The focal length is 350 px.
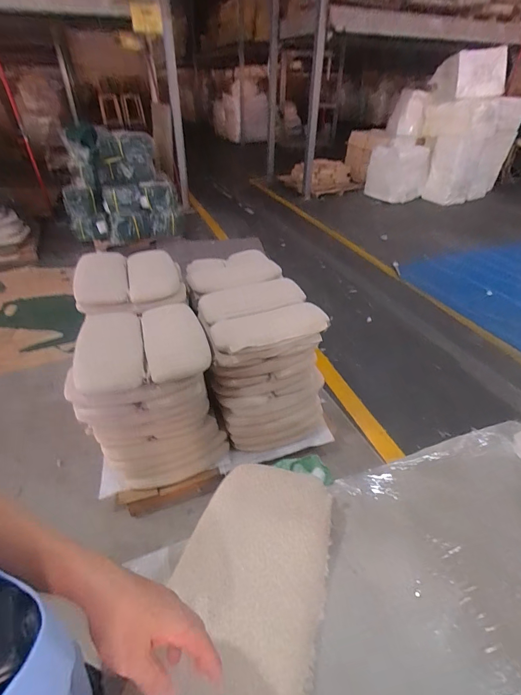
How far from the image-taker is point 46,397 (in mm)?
1957

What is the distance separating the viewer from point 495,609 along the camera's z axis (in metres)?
0.563

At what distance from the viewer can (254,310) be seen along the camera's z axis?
145.4 centimetres

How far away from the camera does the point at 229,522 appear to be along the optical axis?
60.5cm

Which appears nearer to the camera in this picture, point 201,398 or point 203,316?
point 201,398

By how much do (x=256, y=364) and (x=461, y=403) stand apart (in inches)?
55.16

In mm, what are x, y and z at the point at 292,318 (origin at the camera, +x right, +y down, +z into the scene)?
(130, -115, 1404)

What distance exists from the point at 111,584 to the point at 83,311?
125.4cm

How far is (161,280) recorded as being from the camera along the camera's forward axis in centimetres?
171.2

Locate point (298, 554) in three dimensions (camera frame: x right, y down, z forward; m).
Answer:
(0.062, 0.335, 0.572)

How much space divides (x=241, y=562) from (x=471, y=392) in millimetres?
1978

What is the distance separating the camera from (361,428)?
183.3 centimetres

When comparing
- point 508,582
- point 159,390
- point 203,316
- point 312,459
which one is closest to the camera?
point 508,582

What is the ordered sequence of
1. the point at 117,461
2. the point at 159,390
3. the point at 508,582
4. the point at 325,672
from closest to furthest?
the point at 325,672
the point at 508,582
the point at 159,390
the point at 117,461

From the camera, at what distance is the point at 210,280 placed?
179.7cm

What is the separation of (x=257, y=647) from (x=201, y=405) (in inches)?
33.48

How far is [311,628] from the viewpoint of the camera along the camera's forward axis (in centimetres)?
52.2

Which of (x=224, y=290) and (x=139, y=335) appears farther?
(x=224, y=290)

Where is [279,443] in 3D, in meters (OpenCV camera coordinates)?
(0.084, 0.427, 1.574)

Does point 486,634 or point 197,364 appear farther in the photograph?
point 197,364

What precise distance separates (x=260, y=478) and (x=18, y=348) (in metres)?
2.216

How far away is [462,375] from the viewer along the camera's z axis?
85.19 inches

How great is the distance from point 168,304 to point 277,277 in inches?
21.19
